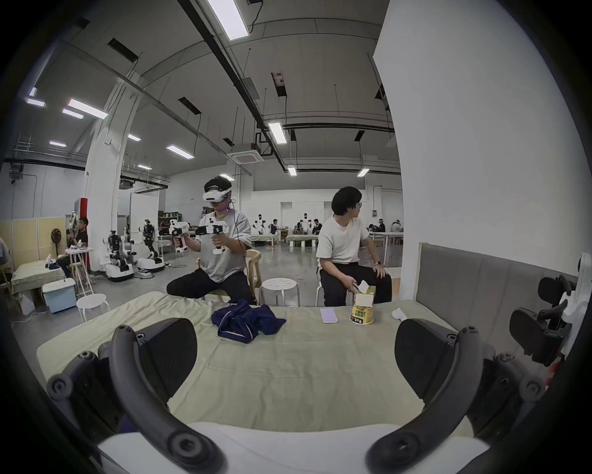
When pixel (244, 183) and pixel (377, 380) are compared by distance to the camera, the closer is pixel (377, 380).
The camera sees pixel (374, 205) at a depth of 9.19 m.
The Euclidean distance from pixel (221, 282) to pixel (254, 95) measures 6.06 m.
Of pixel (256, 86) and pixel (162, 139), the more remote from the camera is pixel (162, 139).
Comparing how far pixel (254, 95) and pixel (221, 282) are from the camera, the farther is pixel (254, 95).
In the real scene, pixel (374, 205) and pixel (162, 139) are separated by 11.57 m, point to point.
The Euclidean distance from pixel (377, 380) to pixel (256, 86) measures 6.53 m.
